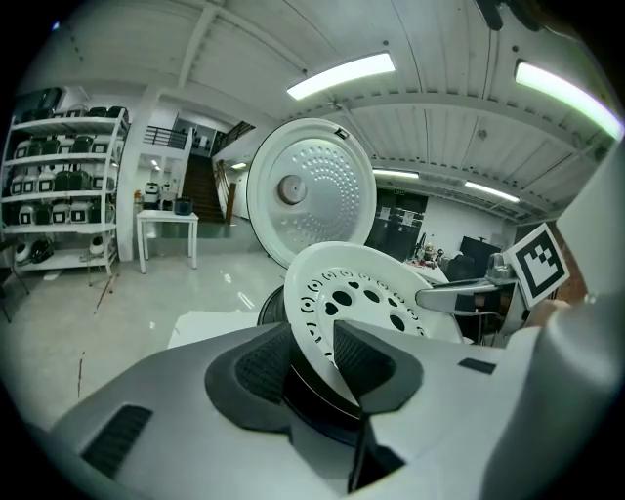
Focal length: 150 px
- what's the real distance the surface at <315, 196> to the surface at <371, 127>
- 2982 millimeters
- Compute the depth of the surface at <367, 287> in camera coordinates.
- 190 millimeters
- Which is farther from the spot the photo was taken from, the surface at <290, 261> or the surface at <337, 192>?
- The surface at <337, 192>
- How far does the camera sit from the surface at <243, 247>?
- 2954 millimeters
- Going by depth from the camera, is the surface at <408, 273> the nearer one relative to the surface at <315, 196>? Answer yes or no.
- Yes
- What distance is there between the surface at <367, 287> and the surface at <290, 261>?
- 118 millimeters
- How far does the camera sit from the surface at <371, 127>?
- 2082 millimeters
